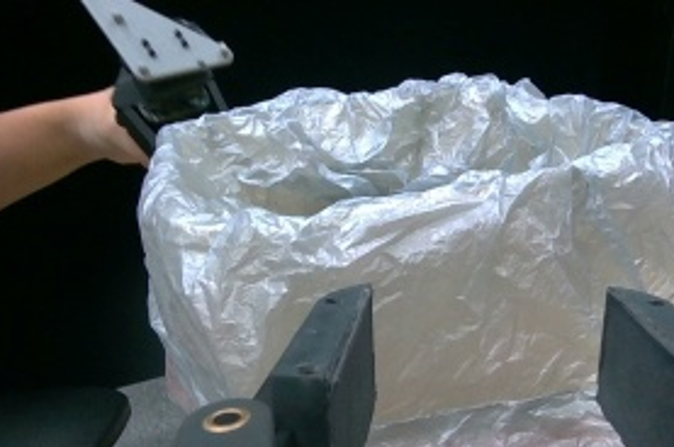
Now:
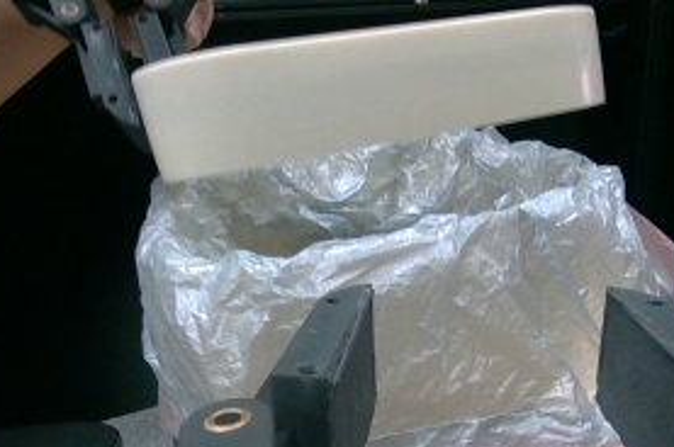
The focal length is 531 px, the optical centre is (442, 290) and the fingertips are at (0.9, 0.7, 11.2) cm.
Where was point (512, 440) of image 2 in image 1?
[551, 425]
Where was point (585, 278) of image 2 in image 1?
[641, 247]
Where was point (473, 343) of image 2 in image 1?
[515, 319]
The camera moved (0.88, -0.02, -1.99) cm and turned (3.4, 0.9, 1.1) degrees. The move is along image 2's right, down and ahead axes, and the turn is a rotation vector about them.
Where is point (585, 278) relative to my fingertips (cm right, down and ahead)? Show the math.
Same point in image 1: (641, 247)
Lens distortion: small
With the camera's turn undone = (641, 247) rotated by (-3.4, -0.9, -1.1) degrees = (630, 275)
Disparity in x = 630 − 585 = 45 px
Pixels from centre = 630 − 442 = 188 px
Depth = (focal length × move right − pixels from centre × move ahead) / disparity = (531 × 0.88 − 188 × (-1.99)) / 45 = (467.28 − (-374.12)) / 45 = 841.4 / 45 = 18.7 cm
Right of the camera = (x − centre x) × depth / focal length = (585 − 442) × 18.7 / 531 = 5.0 cm
Down from the camera = (y − centre y) × depth / focal length = (278 − 290) × 18.7 / 531 = -0.4 cm
From the fingertips = (right, down, depth) − fingertips = (5.0, -0.4, 18.7) − (0.9, 0.7, 11.2) = (4.1, -1.1, 7.5) cm
Would closing now pinch that exact spot? no
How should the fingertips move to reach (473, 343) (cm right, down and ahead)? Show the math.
Same point in image 1: (515, 319)
Lens distortion: small
With the camera's turn undone = (515, 319) rotated by (-3.4, -0.9, -1.1) degrees = (508, 349)
Disparity in x = 508 − 473 = 35 px
Pixels from centre = 508 − 442 = 66 px
Depth = (focal length × move right − pixels from centre × move ahead) / disparity = (531 × 0.88 − 66 × (-1.99)) / 35 = (467.28 − (-131.34)) / 35 = 598.62 / 35 = 17.1 cm
Right of the camera = (x − centre x) × depth / focal length = (473 − 442) × 17.1 / 531 = 1.0 cm
Down from the camera = (y − centre y) × depth / focal length = (343 − 290) × 17.1 / 531 = 1.7 cm
From the fingertips = (right, down, depth) − fingertips = (1.0, 1.7, 17.1) − (0.9, 0.7, 11.2) = (0.1, 1.0, 5.9) cm
Would closing now pinch that exact spot? no
